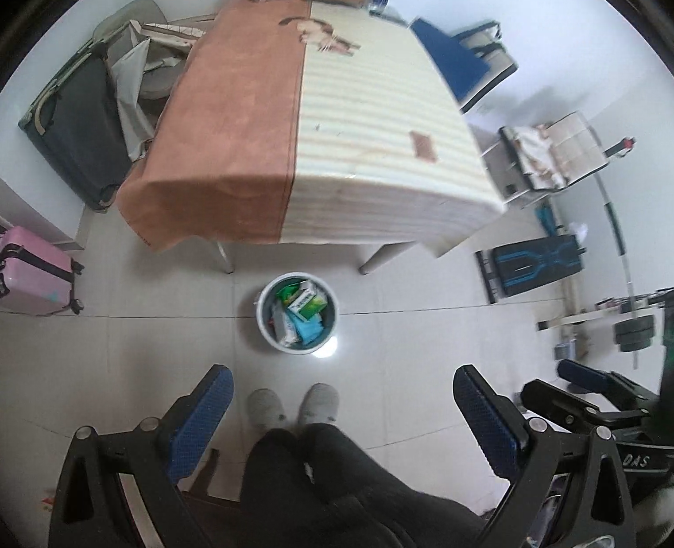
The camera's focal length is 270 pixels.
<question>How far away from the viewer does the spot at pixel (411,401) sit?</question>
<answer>105.8 cm.</answer>
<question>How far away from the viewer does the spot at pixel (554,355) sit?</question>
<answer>141.9 cm.</answer>
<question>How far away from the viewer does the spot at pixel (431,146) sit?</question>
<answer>49.7 cm.</answer>
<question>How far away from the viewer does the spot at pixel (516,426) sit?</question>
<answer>6.6 cm.</answer>
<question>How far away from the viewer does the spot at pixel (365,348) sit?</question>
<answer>106.5 cm.</answer>
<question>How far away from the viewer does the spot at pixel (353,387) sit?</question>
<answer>101.1 cm.</answer>
